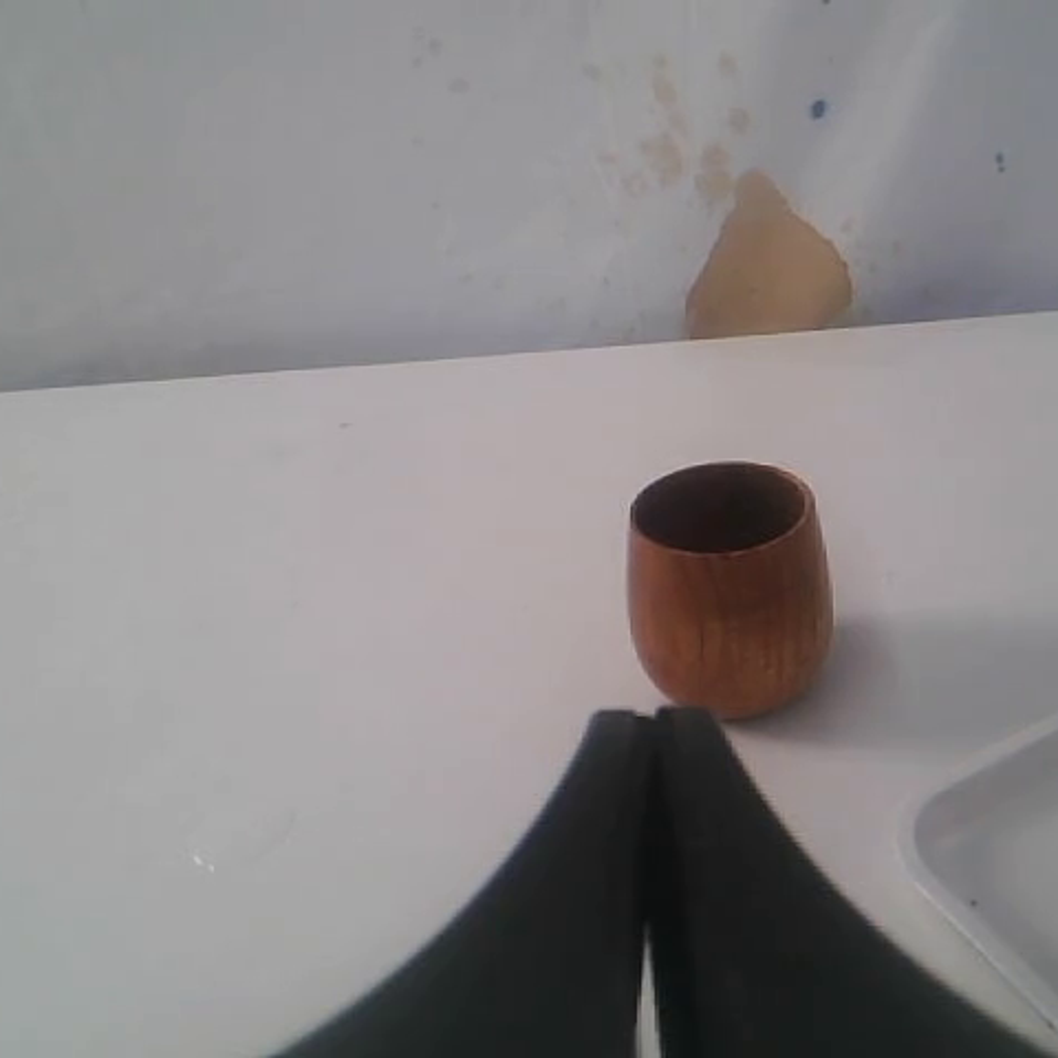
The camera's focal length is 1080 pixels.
- Which side should I shove the wooden cup from, left or right, so it slides out of the frame across the more distant side edge?
- Right
- Which side edge, right or left, could the wooden cup reach only after the longer sideways trip?
- Left
